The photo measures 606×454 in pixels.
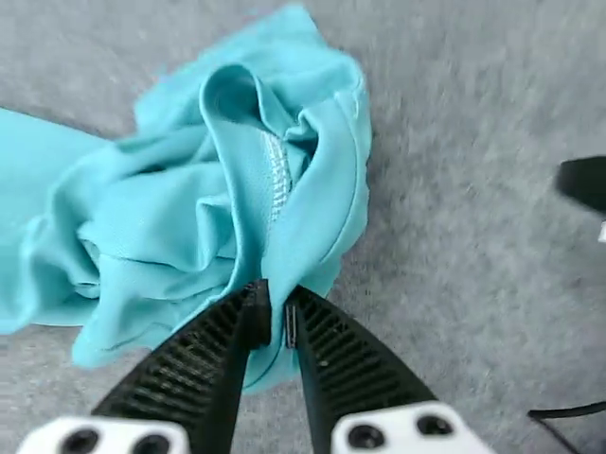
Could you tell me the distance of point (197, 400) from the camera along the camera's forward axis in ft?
0.28

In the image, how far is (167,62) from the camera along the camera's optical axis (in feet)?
0.74

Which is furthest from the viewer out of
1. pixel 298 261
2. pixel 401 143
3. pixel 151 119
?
pixel 401 143

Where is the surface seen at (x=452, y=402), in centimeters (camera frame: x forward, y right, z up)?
(26.2, 9.7, -10.9)

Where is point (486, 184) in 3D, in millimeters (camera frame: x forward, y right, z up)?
(253, 114, 22)

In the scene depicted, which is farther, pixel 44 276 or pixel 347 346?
pixel 44 276

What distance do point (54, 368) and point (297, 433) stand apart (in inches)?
5.48

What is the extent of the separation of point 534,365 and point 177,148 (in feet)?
0.81

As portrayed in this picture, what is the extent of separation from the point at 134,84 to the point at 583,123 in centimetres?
25.9

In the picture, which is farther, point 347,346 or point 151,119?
point 151,119

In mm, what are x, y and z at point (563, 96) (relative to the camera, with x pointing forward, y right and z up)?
(255, 161, 75)

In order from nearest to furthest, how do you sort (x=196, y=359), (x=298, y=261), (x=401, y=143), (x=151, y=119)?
(x=196, y=359), (x=298, y=261), (x=151, y=119), (x=401, y=143)

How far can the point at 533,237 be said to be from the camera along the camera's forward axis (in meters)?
0.26

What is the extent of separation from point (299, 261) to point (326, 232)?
0.01 meters

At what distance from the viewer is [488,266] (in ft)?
0.84

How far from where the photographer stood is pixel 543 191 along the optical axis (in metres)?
0.26

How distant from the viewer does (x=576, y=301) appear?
267 mm

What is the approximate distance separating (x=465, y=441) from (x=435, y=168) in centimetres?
19.7

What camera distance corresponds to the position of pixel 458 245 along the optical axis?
25.4 cm

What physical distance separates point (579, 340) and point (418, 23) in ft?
0.71

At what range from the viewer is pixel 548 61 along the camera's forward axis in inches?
9.94

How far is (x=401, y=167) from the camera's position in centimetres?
24.5
